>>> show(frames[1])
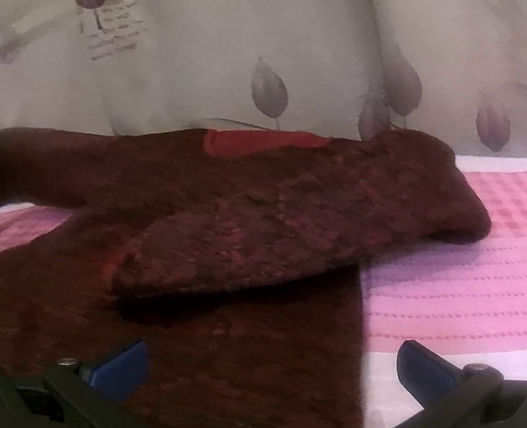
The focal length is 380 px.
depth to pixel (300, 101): 52.1 cm.
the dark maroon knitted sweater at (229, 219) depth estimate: 28.9 cm.
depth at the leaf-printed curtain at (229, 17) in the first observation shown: 48.3 cm.
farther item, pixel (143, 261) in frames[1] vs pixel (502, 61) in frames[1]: Pixel (502, 61) in frames[1].
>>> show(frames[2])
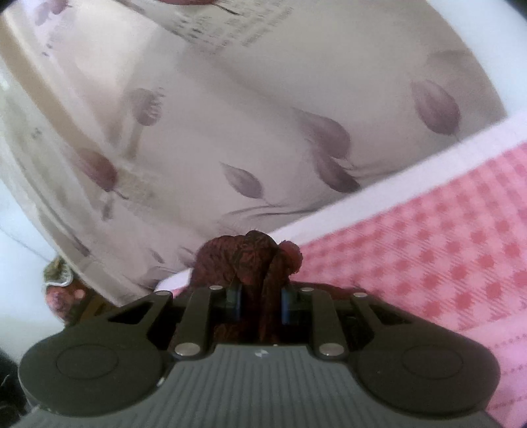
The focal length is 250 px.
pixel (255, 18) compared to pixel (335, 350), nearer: Pixel (335, 350).
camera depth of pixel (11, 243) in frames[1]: 47.6 cm.
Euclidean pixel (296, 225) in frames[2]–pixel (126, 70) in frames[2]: 40.8 cm.
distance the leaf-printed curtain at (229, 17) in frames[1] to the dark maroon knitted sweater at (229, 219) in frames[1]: 34.6 cm.
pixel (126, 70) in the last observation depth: 32.0 cm.
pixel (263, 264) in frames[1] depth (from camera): 24.6 cm.
